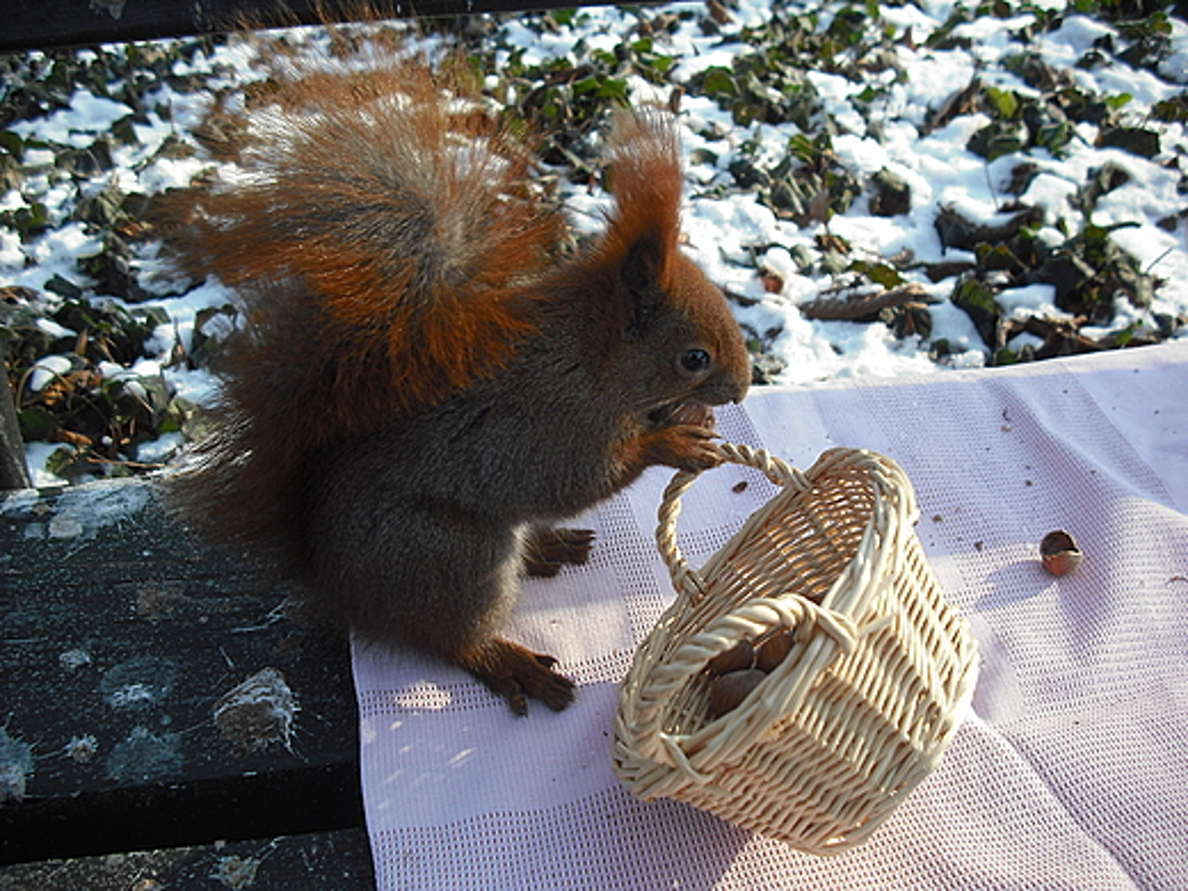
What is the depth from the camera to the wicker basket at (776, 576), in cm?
25.7
